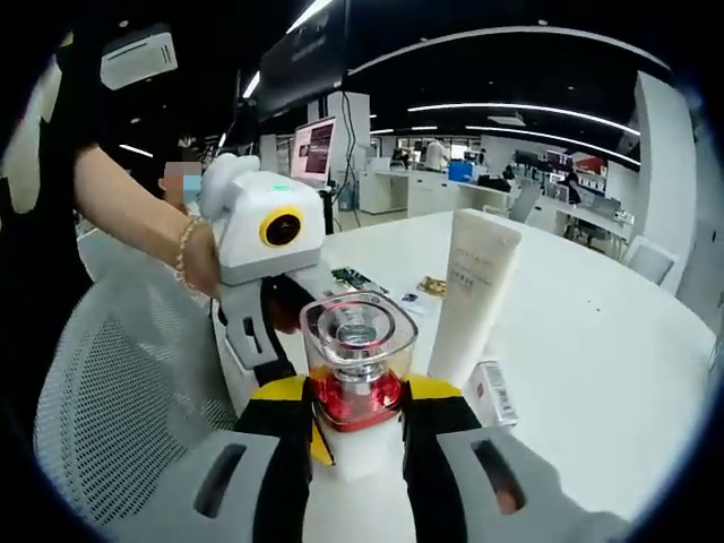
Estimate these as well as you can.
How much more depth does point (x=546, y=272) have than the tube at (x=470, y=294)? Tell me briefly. 320mm.
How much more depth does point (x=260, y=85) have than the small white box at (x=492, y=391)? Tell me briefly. 566mm.
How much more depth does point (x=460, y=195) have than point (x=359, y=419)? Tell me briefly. 2412mm.
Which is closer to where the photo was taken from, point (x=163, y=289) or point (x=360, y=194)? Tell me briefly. Point (x=163, y=289).
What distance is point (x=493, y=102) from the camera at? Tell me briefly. Close to 3430mm.
